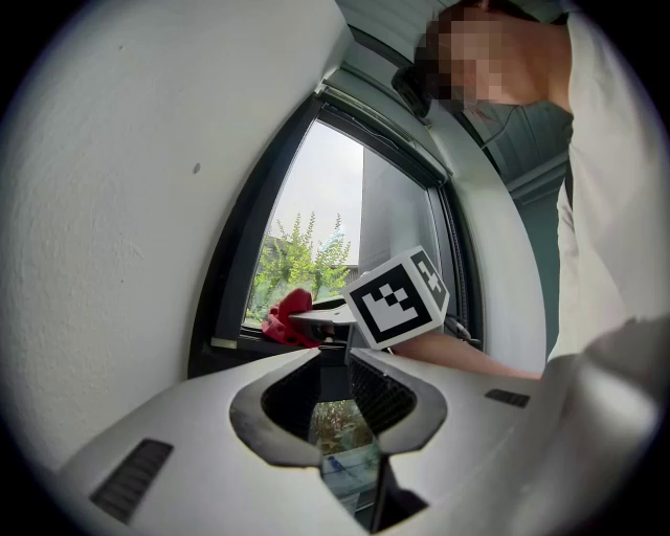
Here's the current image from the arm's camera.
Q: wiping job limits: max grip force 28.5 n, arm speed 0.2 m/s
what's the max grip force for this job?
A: 28.5 n
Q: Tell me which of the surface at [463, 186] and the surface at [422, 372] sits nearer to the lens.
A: the surface at [422, 372]
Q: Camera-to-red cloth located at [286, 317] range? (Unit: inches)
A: ~8.7 inches
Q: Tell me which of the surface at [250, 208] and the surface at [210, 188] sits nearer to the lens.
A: the surface at [210, 188]
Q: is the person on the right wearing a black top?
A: no, it's white
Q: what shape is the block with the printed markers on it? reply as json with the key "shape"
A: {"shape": "cube"}
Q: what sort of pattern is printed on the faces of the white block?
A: black and white pixel-like squares
